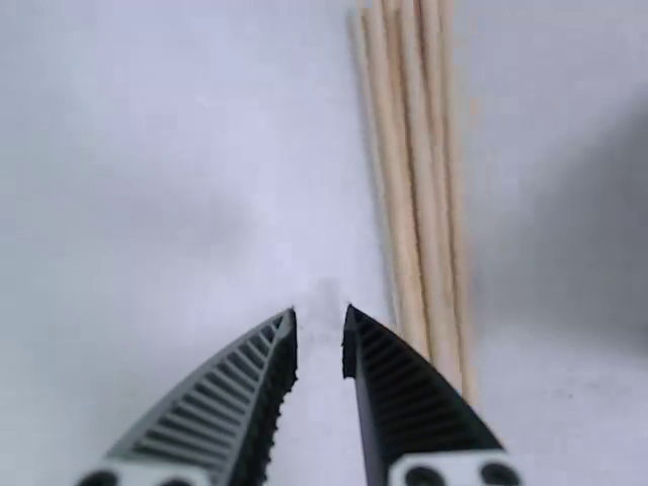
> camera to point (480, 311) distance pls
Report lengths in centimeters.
17.7cm
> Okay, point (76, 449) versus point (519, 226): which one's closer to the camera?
Point (519, 226)
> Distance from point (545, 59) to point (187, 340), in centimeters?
16.3cm
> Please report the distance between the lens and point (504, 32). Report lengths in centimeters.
14.4cm
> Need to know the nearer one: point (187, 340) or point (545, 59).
Point (545, 59)
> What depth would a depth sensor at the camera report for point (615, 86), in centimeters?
14.8cm
